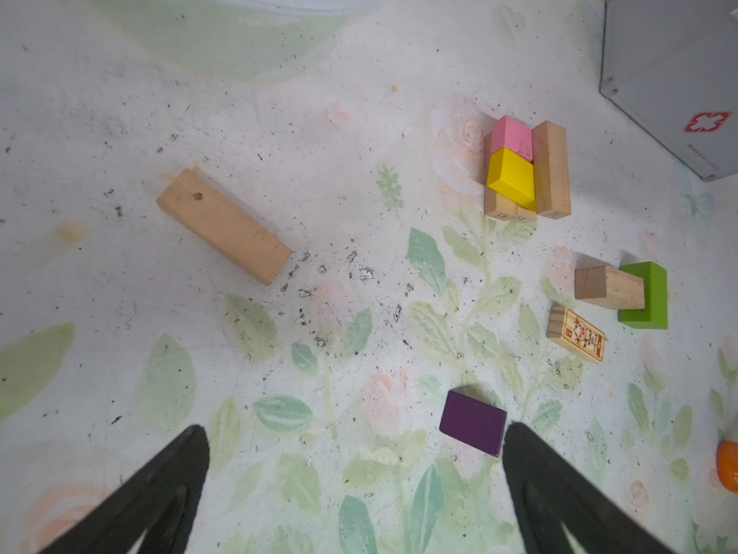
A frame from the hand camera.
how do i move the hand so it points straight at the pink block at 512,137, left/right and up/down
[A] right: 5.4 inches / up: 2.4 inches [B] right: 5.4 inches / down: 2.4 inches [C] left: 5.4 inches / up: 2.4 inches [D] left: 5.4 inches / down: 2.4 inches
[A] right: 5.4 inches / up: 2.4 inches

How far are the pincers' tips from the yellow block at 512,171?
[A] 9.7 inches [B] 51.3 inches [C] 16.9 inches [D] 29.4 inches
[A] 9.7 inches

What's the horizontal offset of the purple block at 472,422 from the tool tip in this view?
[A] right: 3.3 inches [B] left: 3.3 inches
[A] right: 3.3 inches

The green block at 650,318: still ahead of the fingertips after they advance 10 inches in the direction they face?
[A] Yes [B] No
[B] No

Gripper needs to go left or right to reach the green block at 650,318?
[A] left [B] right
[B] right

How far away along the pointing direction is the purple block at 472,422 from the gripper fingertips?
[A] 3.7 inches [B] 1.9 inches
[A] 3.7 inches

how much further forward from the jaw tips to the pink block at 512,137
[A] 12.9 inches [B] 8.8 inches
[B] 8.8 inches

